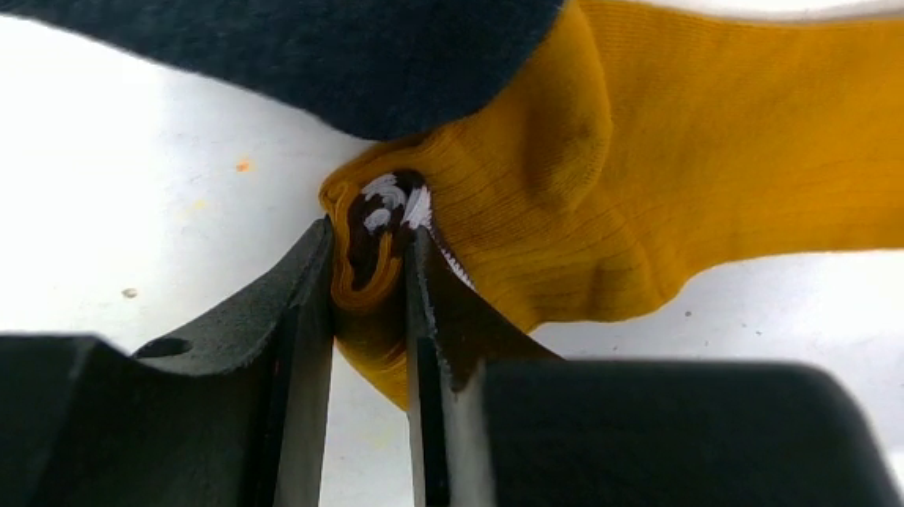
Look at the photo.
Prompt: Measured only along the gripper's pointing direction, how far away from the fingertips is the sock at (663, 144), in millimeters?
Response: About 29 mm, forward only.

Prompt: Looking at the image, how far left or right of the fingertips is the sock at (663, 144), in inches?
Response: From here, 3.0 in right.

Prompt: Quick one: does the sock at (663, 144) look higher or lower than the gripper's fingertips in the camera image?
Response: In the camera image, the sock at (663, 144) appears higher than the gripper's fingertips.

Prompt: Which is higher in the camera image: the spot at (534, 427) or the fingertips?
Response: The fingertips are higher in the camera image.

